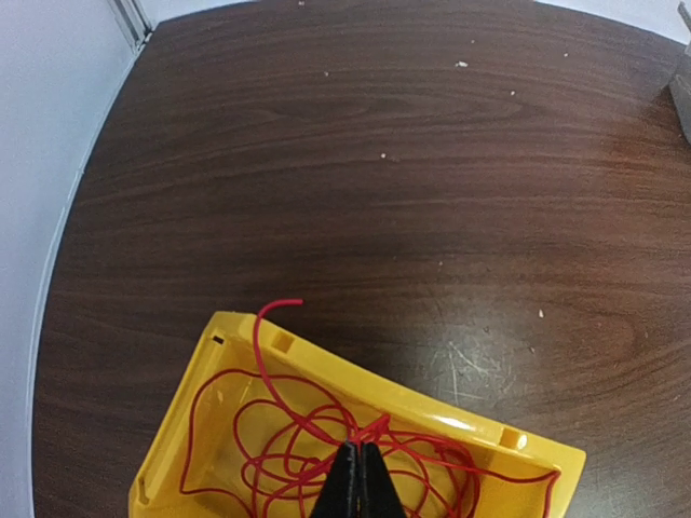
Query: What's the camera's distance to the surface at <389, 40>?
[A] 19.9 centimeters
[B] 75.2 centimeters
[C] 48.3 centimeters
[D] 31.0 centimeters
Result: [D] 31.0 centimeters
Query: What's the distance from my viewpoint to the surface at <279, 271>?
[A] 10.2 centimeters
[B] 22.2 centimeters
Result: [B] 22.2 centimeters
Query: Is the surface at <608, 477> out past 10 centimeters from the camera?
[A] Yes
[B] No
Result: [A] Yes
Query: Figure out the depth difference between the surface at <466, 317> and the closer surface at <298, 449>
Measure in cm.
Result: 2.8 centimeters
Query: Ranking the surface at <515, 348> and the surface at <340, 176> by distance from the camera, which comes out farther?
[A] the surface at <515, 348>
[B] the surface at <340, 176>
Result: [B] the surface at <340, 176>
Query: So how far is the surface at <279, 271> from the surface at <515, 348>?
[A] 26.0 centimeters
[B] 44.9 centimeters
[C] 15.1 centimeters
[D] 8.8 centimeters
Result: [C] 15.1 centimeters
